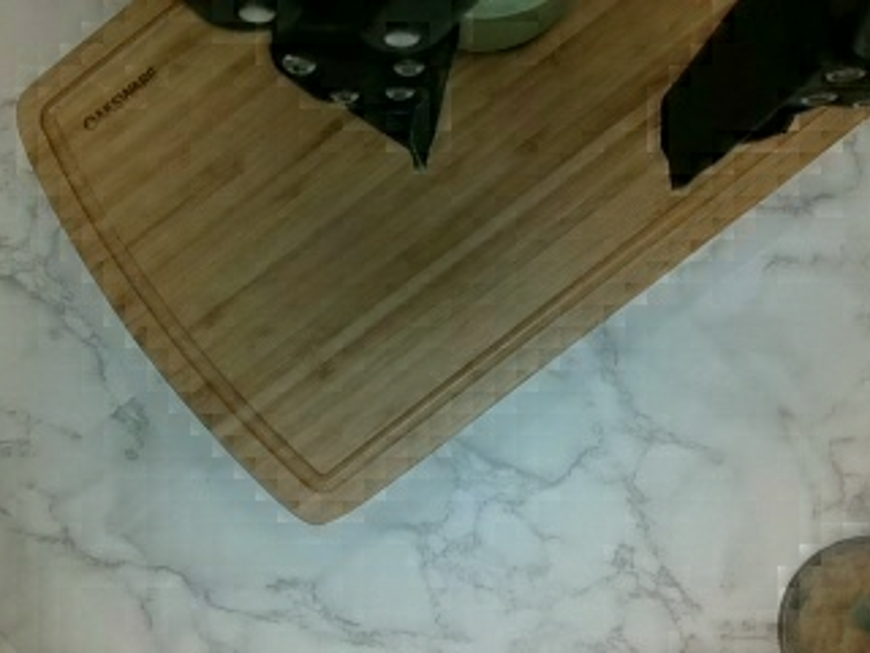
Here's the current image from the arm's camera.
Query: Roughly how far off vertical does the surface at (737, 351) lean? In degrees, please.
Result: 90°.
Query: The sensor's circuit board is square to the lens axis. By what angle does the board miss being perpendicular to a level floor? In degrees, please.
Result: 85°.
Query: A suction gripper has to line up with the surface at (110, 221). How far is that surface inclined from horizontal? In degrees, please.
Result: 3°.
